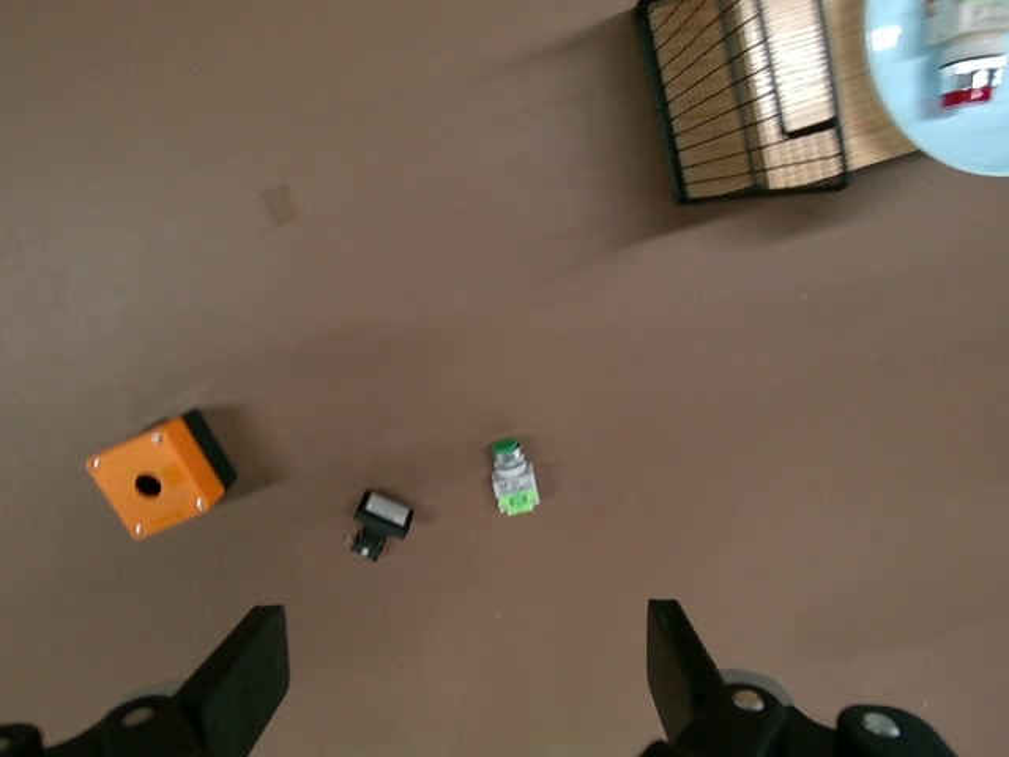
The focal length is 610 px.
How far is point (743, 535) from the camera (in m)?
0.60
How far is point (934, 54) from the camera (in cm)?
34.0
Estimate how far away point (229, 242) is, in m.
0.51
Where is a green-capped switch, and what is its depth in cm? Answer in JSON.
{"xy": [511, 477], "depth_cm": 54.7}
